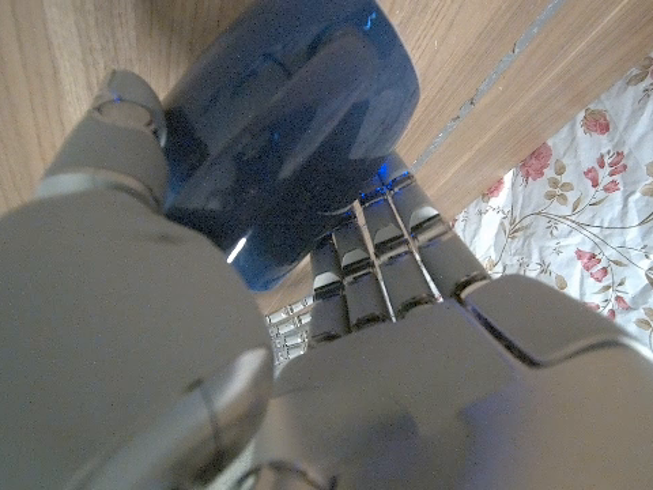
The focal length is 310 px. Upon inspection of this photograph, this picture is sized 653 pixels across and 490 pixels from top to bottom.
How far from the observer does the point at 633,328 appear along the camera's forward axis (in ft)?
1.33

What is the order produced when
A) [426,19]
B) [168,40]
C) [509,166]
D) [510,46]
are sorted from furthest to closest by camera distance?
[509,166] → [510,46] → [426,19] → [168,40]

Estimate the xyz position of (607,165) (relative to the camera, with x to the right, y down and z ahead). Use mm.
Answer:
(424, -111, 415)

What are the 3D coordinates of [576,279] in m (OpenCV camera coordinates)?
(0.419, 0.053, 0.464)

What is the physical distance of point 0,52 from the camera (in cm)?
18.6

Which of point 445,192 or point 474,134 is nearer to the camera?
point 474,134

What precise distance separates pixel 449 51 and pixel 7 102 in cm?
32.0

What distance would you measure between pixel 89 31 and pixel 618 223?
61.0 centimetres

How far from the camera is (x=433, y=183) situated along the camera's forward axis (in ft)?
1.59

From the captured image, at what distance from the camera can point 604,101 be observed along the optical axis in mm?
420

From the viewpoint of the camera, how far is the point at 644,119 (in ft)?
1.24

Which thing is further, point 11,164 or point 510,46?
point 510,46

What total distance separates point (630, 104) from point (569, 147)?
8.6 cm

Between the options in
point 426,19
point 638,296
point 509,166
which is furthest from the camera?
point 509,166

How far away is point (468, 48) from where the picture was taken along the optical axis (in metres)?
0.28

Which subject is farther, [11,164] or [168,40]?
[11,164]

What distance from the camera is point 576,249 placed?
1.507 ft

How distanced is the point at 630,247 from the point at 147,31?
596 mm

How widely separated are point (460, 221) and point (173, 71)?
60.2 centimetres

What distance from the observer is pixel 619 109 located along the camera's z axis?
1.320ft

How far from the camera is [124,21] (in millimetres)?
188

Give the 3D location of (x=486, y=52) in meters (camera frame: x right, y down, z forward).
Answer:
(0.158, -0.174, 0.286)

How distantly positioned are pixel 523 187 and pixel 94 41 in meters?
0.60
